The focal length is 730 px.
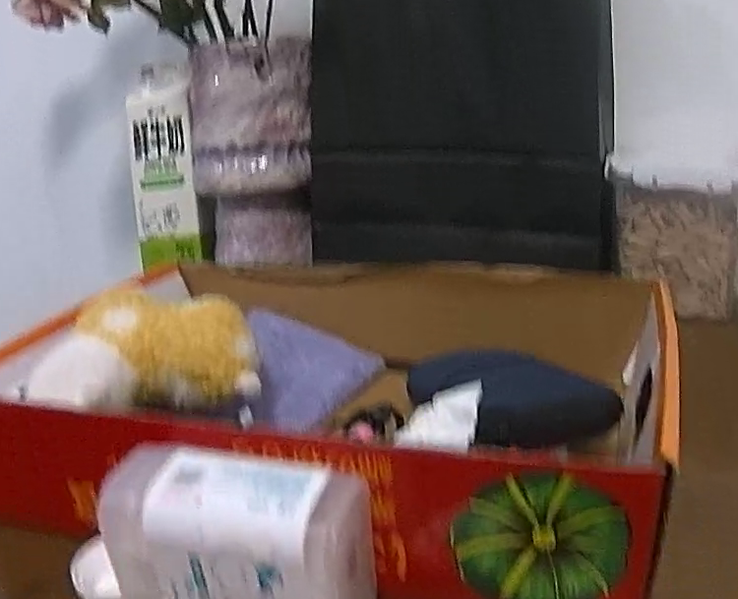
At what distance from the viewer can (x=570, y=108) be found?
1.799 feet

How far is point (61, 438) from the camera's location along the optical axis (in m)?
0.283

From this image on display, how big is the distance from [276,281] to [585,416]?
0.253 metres

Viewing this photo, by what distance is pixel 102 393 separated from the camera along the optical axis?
0.325 meters

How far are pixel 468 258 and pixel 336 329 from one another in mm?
175

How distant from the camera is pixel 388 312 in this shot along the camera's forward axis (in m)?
0.472

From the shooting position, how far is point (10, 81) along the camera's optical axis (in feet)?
3.098

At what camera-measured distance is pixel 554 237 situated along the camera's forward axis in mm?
582

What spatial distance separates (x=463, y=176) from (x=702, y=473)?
1.130 ft

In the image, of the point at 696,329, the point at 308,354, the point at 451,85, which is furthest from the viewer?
the point at 451,85

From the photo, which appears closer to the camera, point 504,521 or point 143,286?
point 504,521

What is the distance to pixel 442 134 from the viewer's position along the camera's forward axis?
0.605 metres

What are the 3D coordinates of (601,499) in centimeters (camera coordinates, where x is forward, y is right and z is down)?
(21.1, 7.1, 6.0)

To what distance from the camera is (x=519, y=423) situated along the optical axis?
0.988 ft

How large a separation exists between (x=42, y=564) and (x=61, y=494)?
34 millimetres

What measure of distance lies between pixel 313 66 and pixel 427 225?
7.06 inches

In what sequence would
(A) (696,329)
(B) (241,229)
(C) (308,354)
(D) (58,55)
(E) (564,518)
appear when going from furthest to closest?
(D) (58,55)
(B) (241,229)
(A) (696,329)
(C) (308,354)
(E) (564,518)

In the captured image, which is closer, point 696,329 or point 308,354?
point 308,354

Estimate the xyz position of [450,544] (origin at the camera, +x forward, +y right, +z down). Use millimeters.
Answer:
(233, 27, 81)

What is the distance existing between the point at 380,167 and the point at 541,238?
0.501 ft

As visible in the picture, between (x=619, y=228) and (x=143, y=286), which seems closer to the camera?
(x=143, y=286)

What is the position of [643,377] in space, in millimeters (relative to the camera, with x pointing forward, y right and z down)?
(359, 141, 38)

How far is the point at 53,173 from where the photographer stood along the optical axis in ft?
3.119
